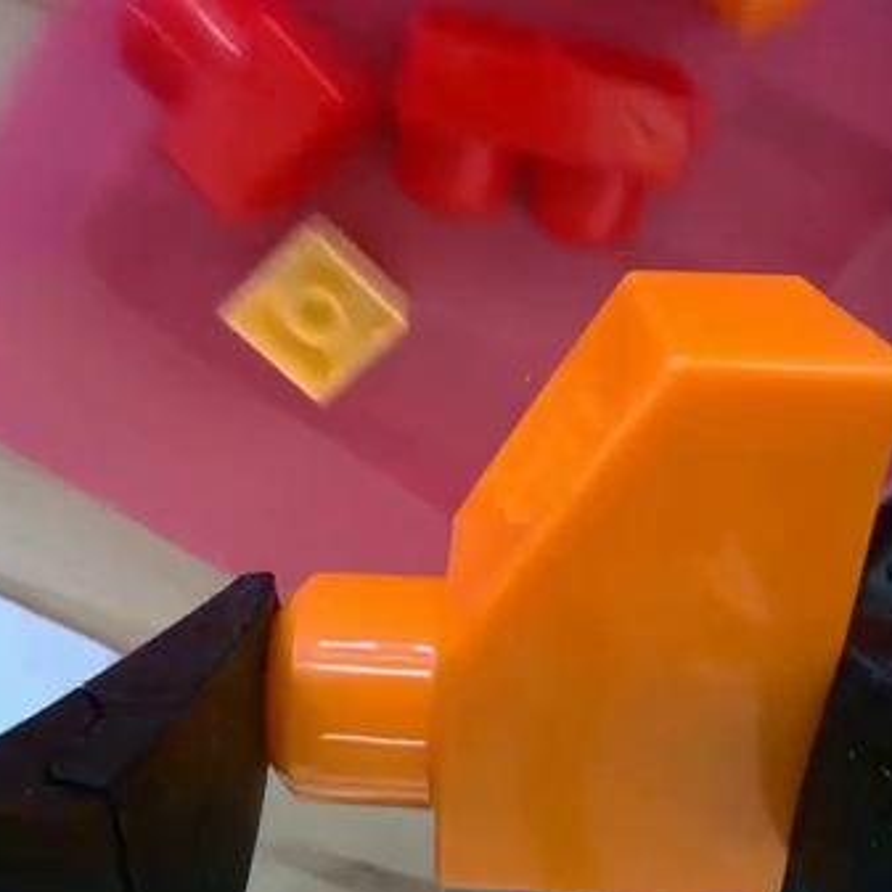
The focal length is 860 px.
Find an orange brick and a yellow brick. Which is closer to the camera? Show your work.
Orange brick: at (660, 573), depth ≈ 7.6 cm
Yellow brick: at (313, 313), depth ≈ 21.0 cm
Compare the depths: 7.6 < 21.0
Answer: orange brick
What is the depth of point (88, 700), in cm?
7.1
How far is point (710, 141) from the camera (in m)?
0.212
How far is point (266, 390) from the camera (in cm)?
24.3
